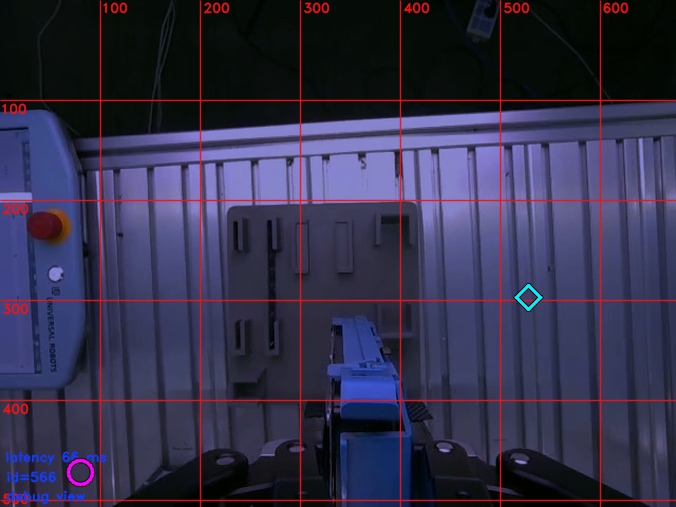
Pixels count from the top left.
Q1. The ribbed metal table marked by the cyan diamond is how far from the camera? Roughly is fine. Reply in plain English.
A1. Roughly 46 cm from the viewpoint.

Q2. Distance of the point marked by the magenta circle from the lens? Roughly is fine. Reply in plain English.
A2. Roughly 48 cm.

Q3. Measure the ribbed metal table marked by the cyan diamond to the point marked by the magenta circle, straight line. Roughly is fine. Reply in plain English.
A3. Roughly 55 cm.

